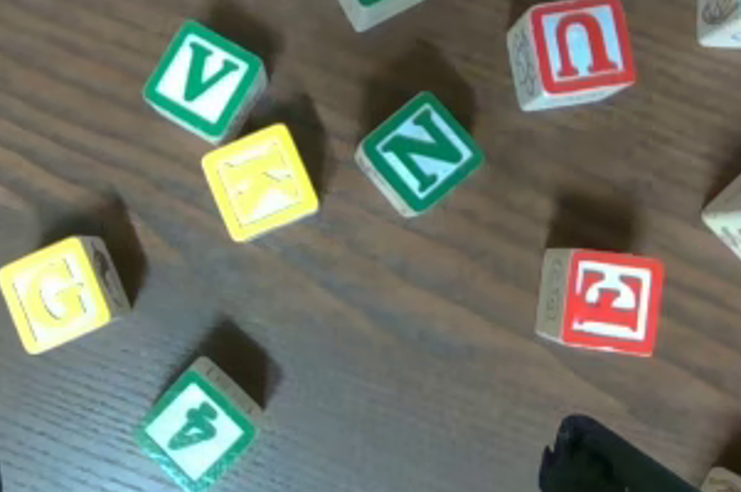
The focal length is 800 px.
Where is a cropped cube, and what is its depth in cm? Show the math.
Pixel: (419, 156)
Edge pixels: (379, 190), (457, 122)
Size in the image = √((457 - 379)² + (190 - 122)²) = 103 px
Physical size ≈ 3.3 cm
Distance = focal length × physical size / size in the image = 800 × 3.3 / 103 = 25.6 cm
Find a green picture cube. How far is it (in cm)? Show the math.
Pixel: (205, 82)
Edge pixels: (163, 57), (248, 109)
Size in the image = √((248 - 163)² + (109 - 57)²) = 100 px
Physical size ≈ 3.3 cm
Distance = focal length × physical size / size in the image = 800 × 3.3 / 100 = 26.4 cm
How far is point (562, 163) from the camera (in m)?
0.282
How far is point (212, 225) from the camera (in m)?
0.287
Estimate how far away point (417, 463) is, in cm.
27.6
